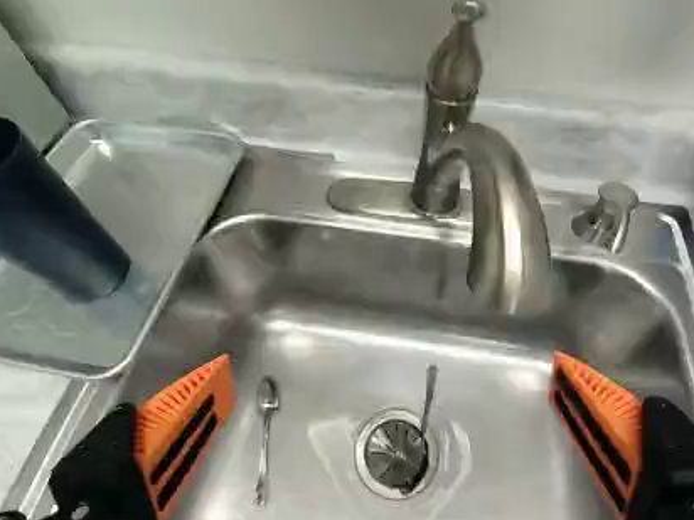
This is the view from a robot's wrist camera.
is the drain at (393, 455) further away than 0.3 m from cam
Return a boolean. true
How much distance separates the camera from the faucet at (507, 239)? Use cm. 22.1 cm
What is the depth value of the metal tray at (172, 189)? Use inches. 20.8 in
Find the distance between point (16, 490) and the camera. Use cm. 34.9 cm
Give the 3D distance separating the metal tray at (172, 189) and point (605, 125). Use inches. 20.5 in
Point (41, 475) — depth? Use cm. 35.5 cm
